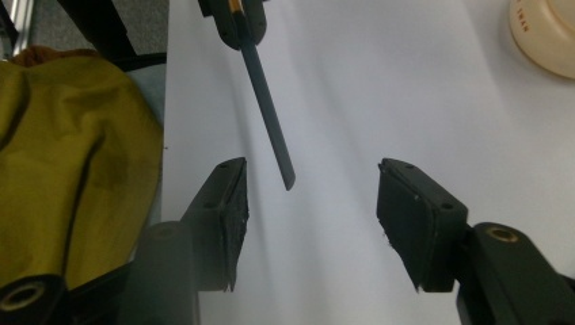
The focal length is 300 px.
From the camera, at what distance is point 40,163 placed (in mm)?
235

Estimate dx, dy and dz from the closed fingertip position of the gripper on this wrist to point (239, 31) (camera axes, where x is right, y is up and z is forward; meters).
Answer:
(-0.033, 0.073, 0.037)

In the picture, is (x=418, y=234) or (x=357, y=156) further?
(x=357, y=156)

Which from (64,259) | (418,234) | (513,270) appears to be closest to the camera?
(513,270)

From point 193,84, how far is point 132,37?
3.375 feet

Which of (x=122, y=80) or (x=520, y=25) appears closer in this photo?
(x=520, y=25)

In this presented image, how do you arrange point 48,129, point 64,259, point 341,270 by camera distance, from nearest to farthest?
1. point 341,270
2. point 64,259
3. point 48,129

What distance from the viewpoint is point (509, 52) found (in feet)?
0.724

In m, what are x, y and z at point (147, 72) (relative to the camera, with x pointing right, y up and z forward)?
(-0.173, 0.110, 0.362)

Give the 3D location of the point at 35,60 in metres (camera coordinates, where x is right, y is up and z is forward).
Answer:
(-0.356, 0.144, 0.415)

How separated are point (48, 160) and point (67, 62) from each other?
178 mm

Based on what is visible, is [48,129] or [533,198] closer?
[533,198]

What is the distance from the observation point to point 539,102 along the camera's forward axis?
8.23 inches

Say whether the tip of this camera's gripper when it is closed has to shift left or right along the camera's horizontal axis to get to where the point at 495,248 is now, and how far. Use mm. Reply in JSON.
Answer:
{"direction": "right", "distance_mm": 35}

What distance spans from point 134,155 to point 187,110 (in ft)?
0.313

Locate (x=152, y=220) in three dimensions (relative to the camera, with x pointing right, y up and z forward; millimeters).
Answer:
(-121, -53, 263)

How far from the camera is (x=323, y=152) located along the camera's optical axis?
209mm

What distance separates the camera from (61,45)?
3.469 ft

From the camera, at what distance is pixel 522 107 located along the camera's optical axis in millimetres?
209

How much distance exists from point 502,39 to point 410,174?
0.690ft

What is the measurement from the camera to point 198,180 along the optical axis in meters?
0.208

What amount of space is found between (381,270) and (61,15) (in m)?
1.430

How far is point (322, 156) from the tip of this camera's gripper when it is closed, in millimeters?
98

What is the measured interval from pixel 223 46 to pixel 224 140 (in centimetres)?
8.0

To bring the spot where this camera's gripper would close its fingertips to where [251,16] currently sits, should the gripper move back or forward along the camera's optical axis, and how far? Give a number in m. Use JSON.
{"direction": "forward", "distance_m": 0.034}

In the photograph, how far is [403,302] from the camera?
0.181 meters

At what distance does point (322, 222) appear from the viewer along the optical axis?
0.644 feet
